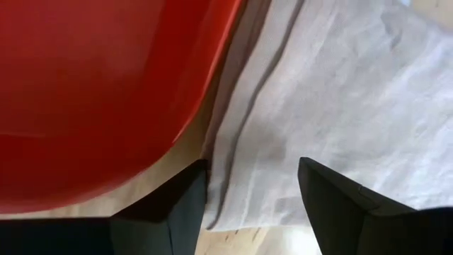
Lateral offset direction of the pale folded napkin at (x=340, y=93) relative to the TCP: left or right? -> Easy: right.
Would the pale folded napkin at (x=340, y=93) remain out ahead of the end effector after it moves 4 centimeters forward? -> no
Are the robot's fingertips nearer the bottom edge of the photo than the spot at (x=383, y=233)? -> No.
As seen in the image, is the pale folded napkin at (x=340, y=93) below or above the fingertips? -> In the image, the pale folded napkin at (x=340, y=93) is above the fingertips.
